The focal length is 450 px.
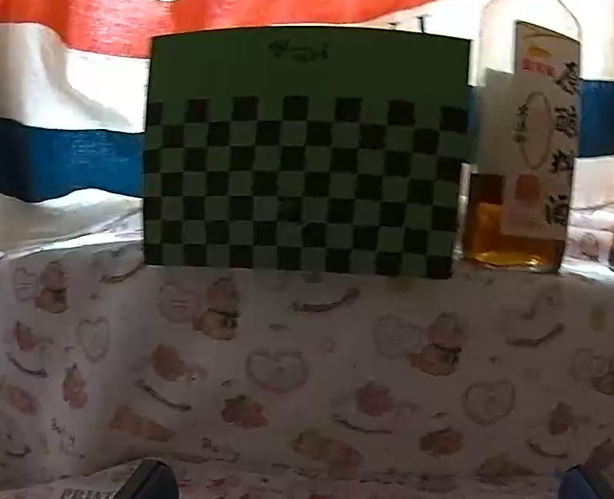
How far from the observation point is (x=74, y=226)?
31.8cm

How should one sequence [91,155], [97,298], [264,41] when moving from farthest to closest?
[91,155], [97,298], [264,41]

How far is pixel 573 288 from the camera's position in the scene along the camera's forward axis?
9.67 inches

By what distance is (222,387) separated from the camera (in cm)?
27.1

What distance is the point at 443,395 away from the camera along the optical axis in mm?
257

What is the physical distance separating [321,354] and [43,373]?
8.49 inches

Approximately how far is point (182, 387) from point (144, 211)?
114 millimetres

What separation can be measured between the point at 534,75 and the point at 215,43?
183 mm

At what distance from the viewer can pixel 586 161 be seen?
29.9 centimetres

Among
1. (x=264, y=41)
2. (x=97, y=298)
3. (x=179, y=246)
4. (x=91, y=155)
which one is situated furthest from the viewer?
(x=91, y=155)

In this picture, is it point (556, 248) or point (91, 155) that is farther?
point (91, 155)

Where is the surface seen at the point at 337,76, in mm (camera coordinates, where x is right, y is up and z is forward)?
(13, 89, 219)

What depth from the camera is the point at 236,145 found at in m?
0.231

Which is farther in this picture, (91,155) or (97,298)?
(91,155)

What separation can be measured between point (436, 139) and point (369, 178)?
4.0 cm

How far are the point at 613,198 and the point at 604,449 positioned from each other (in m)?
0.198

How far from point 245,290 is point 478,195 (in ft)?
0.504

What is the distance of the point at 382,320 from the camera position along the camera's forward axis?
25.4 centimetres

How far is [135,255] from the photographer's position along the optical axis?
27.6 centimetres

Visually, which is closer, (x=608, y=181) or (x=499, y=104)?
(x=499, y=104)

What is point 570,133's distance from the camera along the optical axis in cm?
25.0

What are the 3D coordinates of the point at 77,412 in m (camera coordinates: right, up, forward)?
(-0.171, -0.109, 0.285)

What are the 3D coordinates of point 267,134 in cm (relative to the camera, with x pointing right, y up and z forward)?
(-2.1, 5.9, 22.9)
